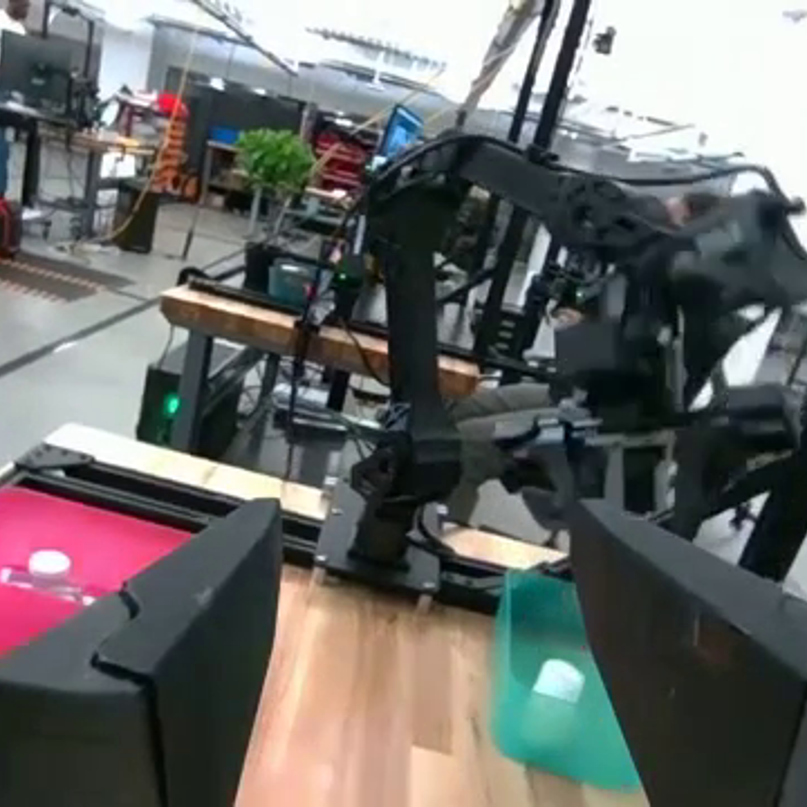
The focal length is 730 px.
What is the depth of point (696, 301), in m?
0.517
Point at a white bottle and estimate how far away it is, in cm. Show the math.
Location: (552, 707)
Edge pixels: (543, 752), (561, 659)
Apparent span = √((561 - 543)² + (752 - 659)²) = 95 px
Actual span ≈ 6.9 cm
Depth = focal length × actual span / apparent span = 730 × 6.9 / 95 = 53.0 cm
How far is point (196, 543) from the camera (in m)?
0.086
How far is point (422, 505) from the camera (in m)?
0.714
